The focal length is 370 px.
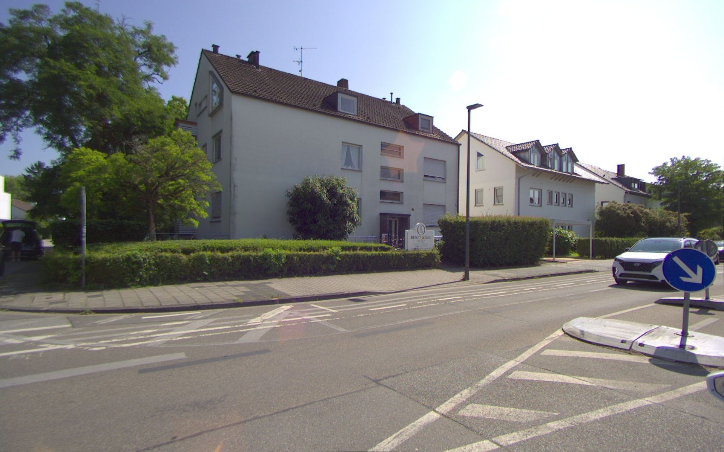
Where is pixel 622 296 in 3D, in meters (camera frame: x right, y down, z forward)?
(7.03, 1.77, 10.14)

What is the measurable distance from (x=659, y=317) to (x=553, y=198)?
97.5 ft

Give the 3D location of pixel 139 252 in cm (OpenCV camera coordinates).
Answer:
(-595, 61, 982)

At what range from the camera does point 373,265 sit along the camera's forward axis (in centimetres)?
1428

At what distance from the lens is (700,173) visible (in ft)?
132

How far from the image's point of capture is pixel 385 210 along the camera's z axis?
22.2 m

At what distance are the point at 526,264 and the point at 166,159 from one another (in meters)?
16.7

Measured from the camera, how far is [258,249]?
12.1 metres

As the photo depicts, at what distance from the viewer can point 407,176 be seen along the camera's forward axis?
23.2m

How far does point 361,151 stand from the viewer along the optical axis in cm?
2116

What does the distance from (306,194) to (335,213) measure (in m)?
1.62

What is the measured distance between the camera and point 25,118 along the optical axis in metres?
22.8

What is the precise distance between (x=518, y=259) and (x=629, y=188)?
3479cm

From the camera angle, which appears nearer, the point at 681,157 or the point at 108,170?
the point at 108,170

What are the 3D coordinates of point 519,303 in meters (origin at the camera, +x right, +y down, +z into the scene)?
(3.65, 1.69, 8.79)

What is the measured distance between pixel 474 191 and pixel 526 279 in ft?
65.3

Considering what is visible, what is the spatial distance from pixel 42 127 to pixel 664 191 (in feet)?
195

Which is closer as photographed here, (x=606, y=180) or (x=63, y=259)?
(x=63, y=259)

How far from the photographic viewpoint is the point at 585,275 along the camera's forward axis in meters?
15.8

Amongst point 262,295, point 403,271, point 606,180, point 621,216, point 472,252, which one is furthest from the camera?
point 606,180

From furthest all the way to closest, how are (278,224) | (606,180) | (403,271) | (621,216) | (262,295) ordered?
1. (606,180)
2. (621,216)
3. (278,224)
4. (403,271)
5. (262,295)

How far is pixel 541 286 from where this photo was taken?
12085 millimetres

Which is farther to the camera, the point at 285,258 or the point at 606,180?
the point at 606,180
